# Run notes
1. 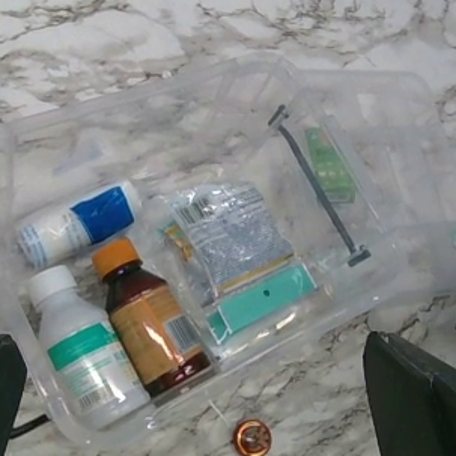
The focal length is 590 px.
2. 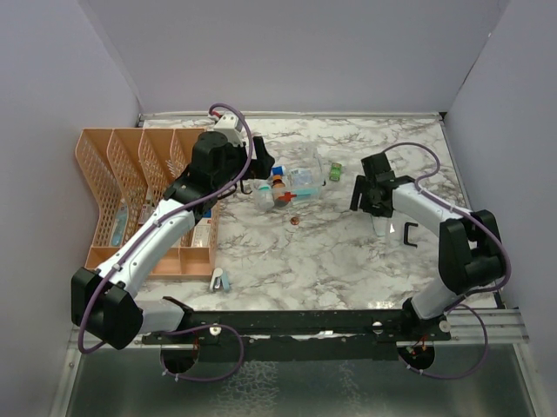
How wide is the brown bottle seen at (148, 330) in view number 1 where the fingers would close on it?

42 millimetres

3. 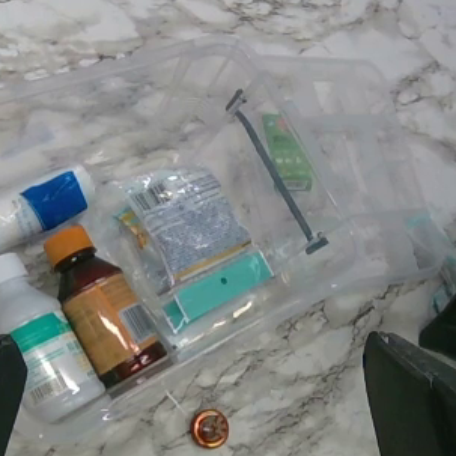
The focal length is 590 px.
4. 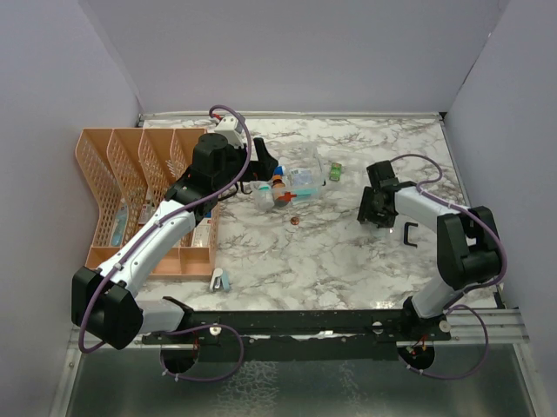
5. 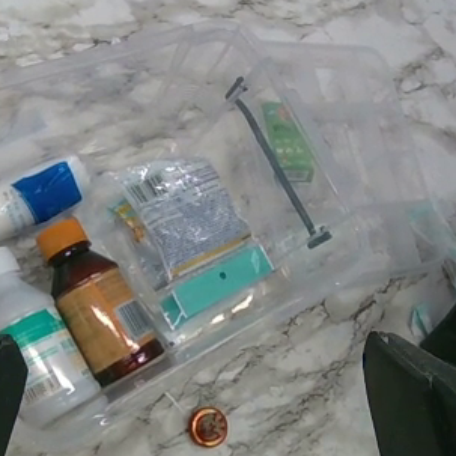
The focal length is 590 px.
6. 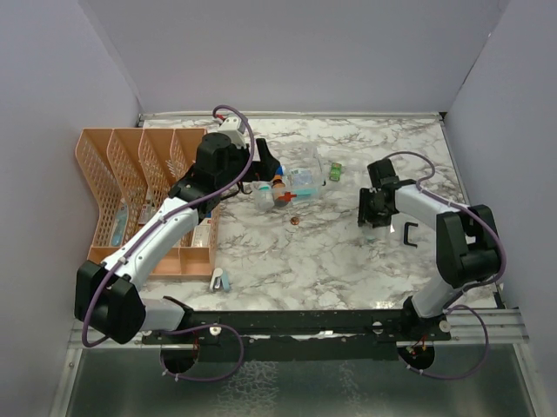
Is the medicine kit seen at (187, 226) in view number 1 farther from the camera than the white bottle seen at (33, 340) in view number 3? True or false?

true

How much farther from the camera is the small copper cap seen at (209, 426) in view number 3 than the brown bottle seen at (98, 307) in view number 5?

58 millimetres

